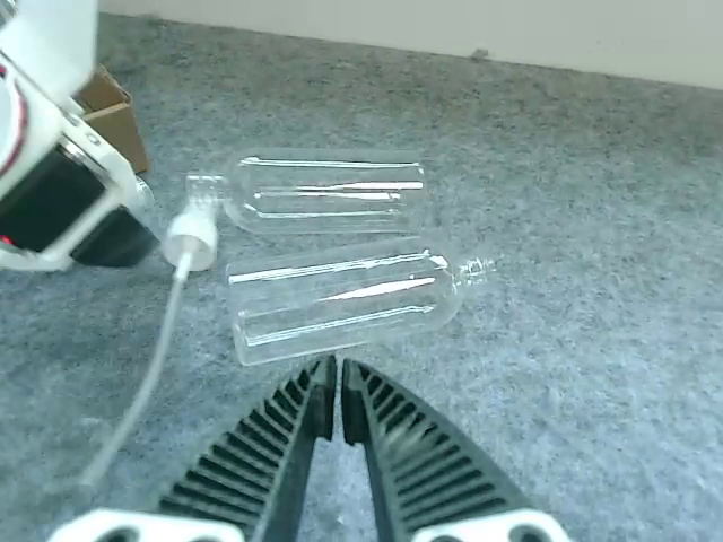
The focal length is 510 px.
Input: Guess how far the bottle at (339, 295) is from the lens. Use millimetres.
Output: 237
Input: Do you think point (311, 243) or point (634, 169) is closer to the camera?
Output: point (311, 243)
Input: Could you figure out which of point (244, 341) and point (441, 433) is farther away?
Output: point (244, 341)
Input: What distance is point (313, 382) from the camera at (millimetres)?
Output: 119
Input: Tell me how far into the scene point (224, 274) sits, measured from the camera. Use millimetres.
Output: 243
